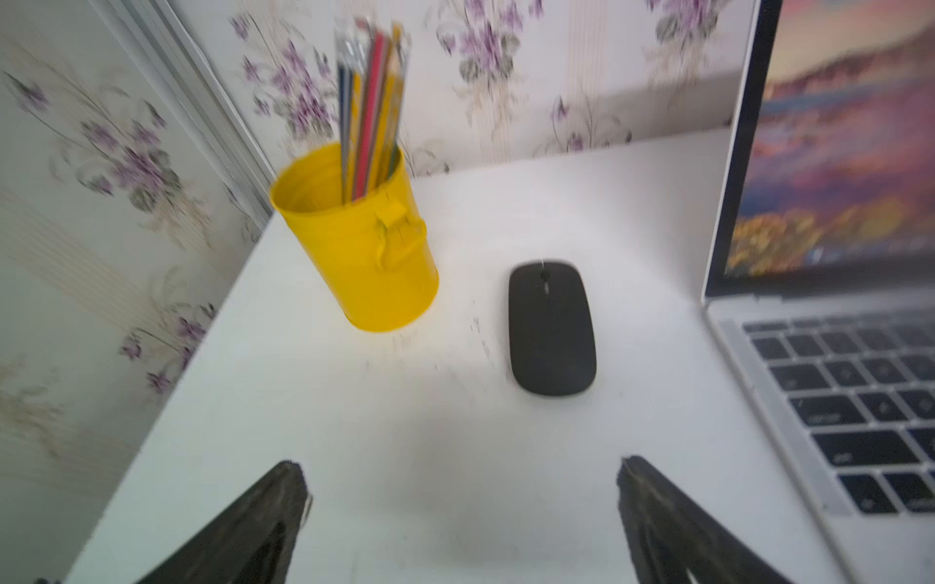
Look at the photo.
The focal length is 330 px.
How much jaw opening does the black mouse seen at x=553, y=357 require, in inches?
2 inches.
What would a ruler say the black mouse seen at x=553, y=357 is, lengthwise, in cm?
10 centimetres.
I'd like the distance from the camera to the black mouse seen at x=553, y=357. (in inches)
8 inches.
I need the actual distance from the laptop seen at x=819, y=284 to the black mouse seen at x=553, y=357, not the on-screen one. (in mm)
184 millimetres.
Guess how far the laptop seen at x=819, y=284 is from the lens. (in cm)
22 centimetres.
